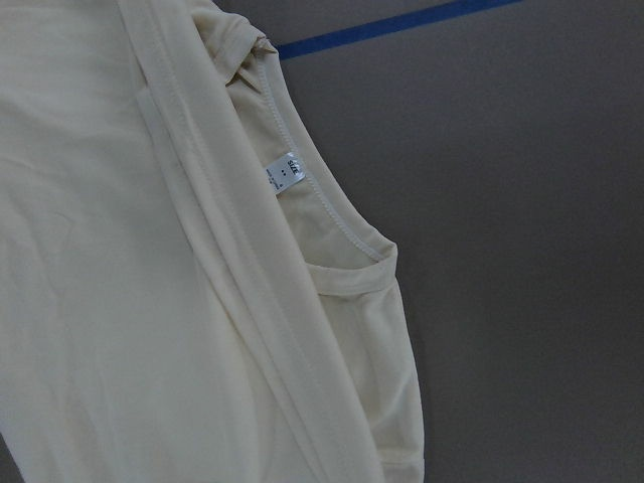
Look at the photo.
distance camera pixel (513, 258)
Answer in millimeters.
285 millimetres
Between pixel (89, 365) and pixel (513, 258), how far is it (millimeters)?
290 millimetres
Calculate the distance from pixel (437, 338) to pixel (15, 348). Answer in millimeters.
290 millimetres
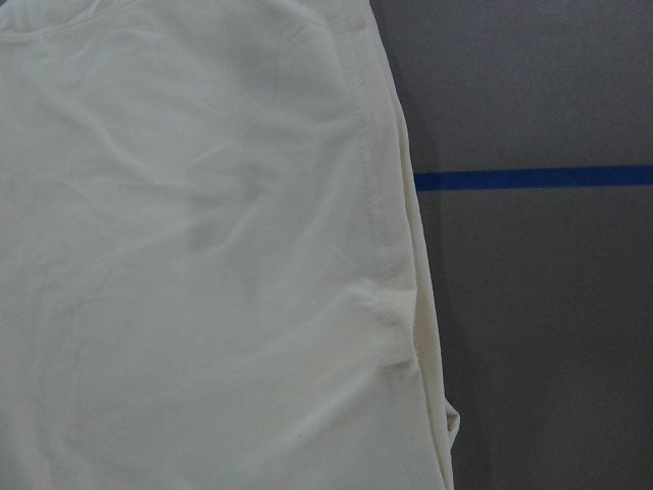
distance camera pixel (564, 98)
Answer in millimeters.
241 millimetres
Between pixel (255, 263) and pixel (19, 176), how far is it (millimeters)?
171 millimetres
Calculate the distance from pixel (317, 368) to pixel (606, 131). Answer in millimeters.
191 millimetres
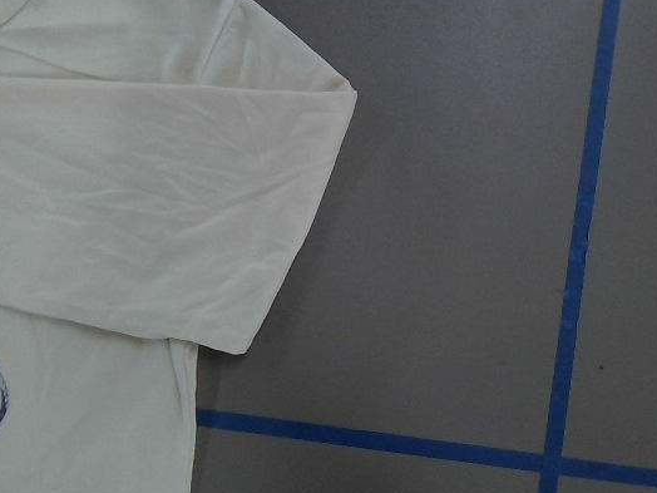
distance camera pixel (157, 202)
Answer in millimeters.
325 millimetres
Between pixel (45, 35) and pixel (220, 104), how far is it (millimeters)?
108 millimetres
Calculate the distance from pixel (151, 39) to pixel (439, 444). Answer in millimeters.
279 millimetres
